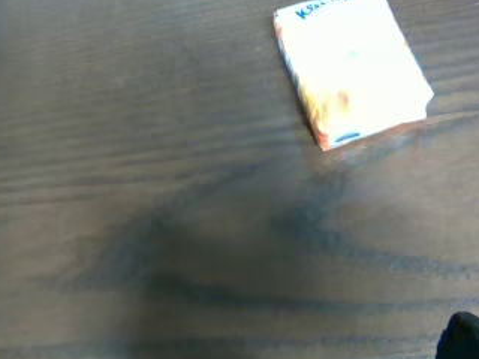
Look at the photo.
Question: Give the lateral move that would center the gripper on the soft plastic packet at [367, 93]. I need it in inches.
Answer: Right: 3.0 inches

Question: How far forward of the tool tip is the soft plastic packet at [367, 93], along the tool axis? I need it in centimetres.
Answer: 14.6 centimetres

